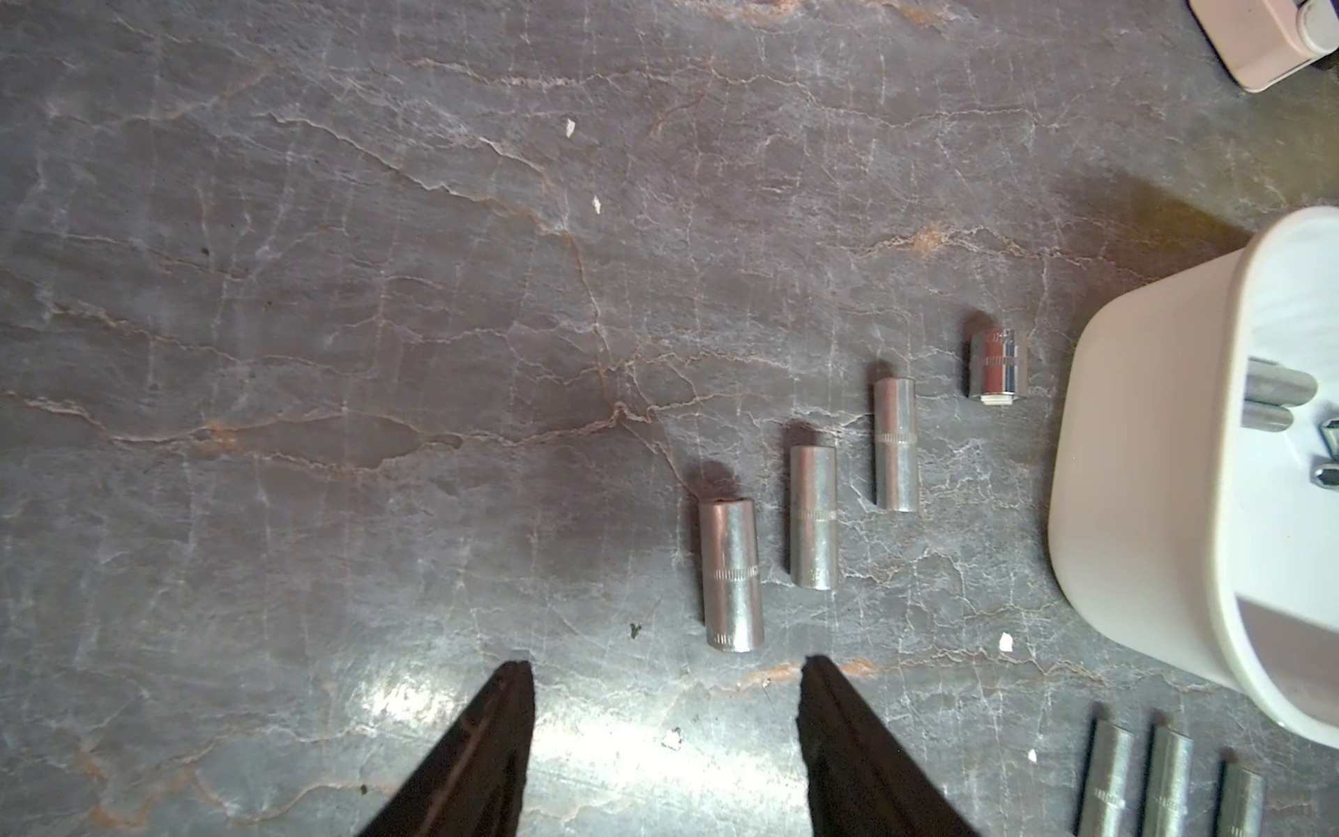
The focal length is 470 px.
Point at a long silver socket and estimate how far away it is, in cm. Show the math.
Location: (732, 585)
Endpoints: (702, 578), (759, 574)
Size in pixels = √((759 − 702)² + (578 − 574)²) = 57 px
True size ≈ 1.9 cm
Depth = focal length × true size / size in pixels = 470 × 1.9 / 57 = 15.7 cm
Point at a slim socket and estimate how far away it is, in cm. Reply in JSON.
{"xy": [895, 390], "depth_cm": 18.1}
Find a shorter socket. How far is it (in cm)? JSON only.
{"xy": [1109, 759], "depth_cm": 19.1}
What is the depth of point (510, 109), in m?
0.173
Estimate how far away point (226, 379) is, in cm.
14.7
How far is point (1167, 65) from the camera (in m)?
0.243
